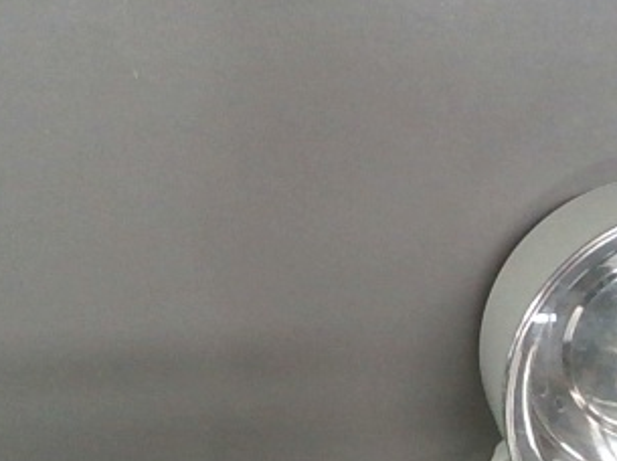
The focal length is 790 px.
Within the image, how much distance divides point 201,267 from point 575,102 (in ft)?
1.01

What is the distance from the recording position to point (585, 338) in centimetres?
55.4

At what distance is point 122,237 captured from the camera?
0.62 m

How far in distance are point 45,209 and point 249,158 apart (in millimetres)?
165

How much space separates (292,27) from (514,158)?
0.19m

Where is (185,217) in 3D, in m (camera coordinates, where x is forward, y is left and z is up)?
(0.608, 0.093, 0.010)

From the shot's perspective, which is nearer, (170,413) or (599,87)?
(599,87)

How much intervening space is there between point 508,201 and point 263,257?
7.51 inches

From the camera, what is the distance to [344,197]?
592 mm

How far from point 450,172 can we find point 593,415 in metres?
0.21

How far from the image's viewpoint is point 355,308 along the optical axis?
60.5 cm

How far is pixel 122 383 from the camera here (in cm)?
63.5

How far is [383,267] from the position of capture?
0.60m

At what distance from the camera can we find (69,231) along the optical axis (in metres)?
0.62

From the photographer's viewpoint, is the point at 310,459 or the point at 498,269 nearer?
the point at 498,269

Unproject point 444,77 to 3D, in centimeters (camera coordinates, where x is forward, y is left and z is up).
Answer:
(57.0, -10.0, 11.2)

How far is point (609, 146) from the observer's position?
22.21 inches

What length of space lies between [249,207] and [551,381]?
0.26 m

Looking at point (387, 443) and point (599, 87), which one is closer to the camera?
point (599, 87)

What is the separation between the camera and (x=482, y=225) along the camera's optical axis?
0.58 metres

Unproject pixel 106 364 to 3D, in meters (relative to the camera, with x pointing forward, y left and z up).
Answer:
(0.634, 0.160, -0.107)
